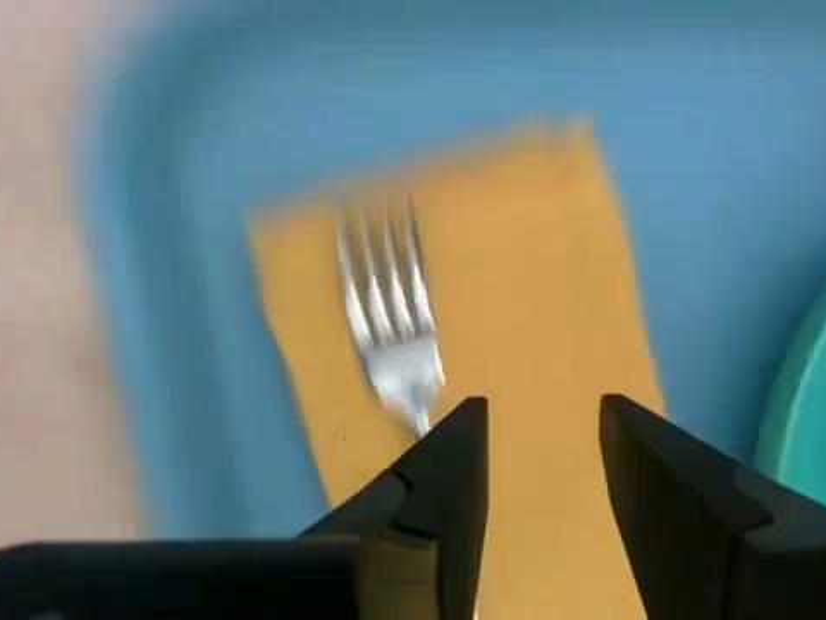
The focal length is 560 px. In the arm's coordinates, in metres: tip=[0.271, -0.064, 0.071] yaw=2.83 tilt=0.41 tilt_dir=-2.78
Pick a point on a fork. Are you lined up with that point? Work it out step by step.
Fork: pixel (389, 328)
Spot straight below the gripper: (444, 352)
Error right in the picture ~ -0.018 m
Error up in the picture ~ 0.009 m
Picture right, in the arm's axes = (cos(yaw), sin(yaw)) = (cos(2.83), sin(2.83)) = (-0.952, 0.307)
Picture up, in the arm's axes = (-sin(yaw), cos(yaw)) = (-0.307, -0.952)
Move = error right * picture right + error up * picture up = -0.018 * (-0.952, 0.307) + 0.009 * (-0.307, -0.952) = (0.014, -0.014) m
Goal = tip + move = (0.271, -0.064) + (0.014, -0.014) = (0.285, -0.078) m
Distance to move = sqrt(0.014**2 + (-0.014)**2) = 0.01980 m
Lined up (within 0.02 m)? 0.01980 < 0.02, so yes
